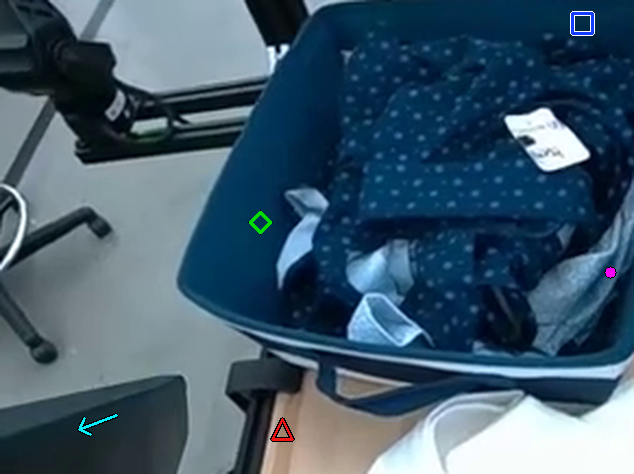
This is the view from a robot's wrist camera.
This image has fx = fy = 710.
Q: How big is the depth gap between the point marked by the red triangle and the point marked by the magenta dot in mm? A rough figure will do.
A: 84 millimeters
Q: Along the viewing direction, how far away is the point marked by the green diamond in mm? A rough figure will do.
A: 505 millimeters
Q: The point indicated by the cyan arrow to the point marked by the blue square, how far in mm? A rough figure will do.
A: 491 millimeters
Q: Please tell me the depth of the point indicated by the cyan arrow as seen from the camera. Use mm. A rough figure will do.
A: 82 millimeters
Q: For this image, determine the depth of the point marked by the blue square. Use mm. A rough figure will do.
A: 490 millimeters
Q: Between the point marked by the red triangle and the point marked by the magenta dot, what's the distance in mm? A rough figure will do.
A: 254 millimeters
